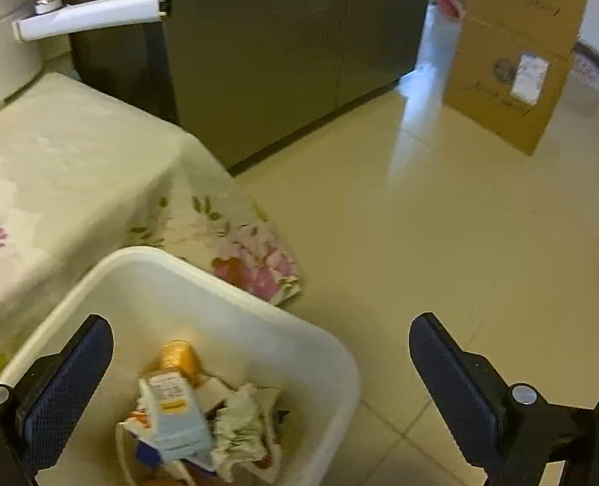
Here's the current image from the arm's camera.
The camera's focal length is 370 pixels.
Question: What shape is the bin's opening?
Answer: Rectangular with rounded corners

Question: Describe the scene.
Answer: A white bin holding crumpled paper and discarded packaging sits in the foreground, between the dark gripper fingers. Beside it is a surface draped with a pale cloth, and behind are dark cabinet-like panels. A brown cardboard box stands on the shiny tiled floor in the background.

Question: distance camera the spot at (454, 315)
Answer: 567 mm

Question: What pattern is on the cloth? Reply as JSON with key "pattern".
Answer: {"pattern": "floral"}

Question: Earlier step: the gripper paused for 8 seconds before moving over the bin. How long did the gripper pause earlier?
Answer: The gripper paused for 8 seconds.

Question: Who is nearer to the camera, the spot at (323, 56) or the carton @ (174, 412)?
Answer: The carton @ (174, 412)

Question: how much further back is the spot at (355, 145) compared to the white bin @ (250, 303)
Answer: 562 mm

